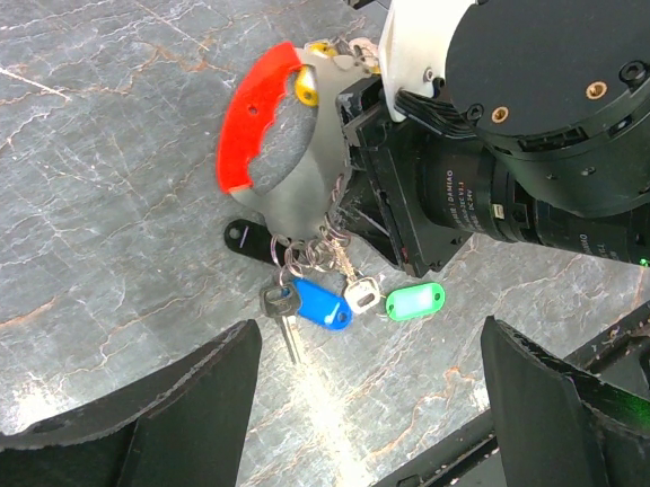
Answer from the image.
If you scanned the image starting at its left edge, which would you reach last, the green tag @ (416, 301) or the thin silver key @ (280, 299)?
the green tag
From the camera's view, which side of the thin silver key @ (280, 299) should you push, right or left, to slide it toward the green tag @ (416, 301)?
left
